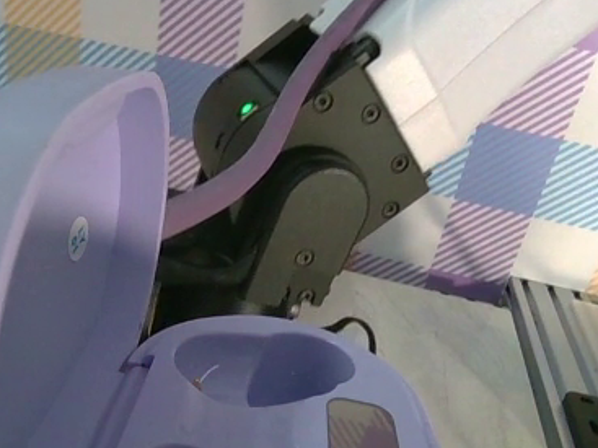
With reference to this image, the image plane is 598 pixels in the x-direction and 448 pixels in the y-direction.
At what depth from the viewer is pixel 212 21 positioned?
0.688 meters

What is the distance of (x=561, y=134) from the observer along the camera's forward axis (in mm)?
687

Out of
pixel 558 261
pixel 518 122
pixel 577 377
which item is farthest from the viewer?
pixel 558 261

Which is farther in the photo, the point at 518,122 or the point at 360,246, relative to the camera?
the point at 360,246

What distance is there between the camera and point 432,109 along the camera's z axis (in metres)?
0.218

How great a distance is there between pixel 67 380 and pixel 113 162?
0.099ft

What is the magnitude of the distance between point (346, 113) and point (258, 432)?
0.481 ft

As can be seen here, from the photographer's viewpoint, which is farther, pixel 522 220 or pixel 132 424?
pixel 522 220

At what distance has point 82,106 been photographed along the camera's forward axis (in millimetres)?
62

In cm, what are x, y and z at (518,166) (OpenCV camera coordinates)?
(23.4, -5.9, 70.4)

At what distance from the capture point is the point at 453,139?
226 mm

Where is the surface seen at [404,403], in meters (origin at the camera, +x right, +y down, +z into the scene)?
(0.014, 0.023, 0.083)

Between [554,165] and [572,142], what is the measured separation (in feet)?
0.093

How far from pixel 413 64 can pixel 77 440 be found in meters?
0.169

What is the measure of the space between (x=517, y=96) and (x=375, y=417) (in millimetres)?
654

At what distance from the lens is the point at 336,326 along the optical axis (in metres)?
0.580

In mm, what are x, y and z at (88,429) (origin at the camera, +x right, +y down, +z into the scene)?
(-25, 25, 74)

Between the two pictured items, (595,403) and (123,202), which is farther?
(595,403)

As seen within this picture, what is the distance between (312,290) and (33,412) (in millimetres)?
151

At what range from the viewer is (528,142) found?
695mm

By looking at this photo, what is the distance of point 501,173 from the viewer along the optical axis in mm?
710

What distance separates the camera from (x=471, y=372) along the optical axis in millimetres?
562

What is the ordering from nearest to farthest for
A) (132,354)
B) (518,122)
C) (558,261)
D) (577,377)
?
(132,354)
(577,377)
(518,122)
(558,261)
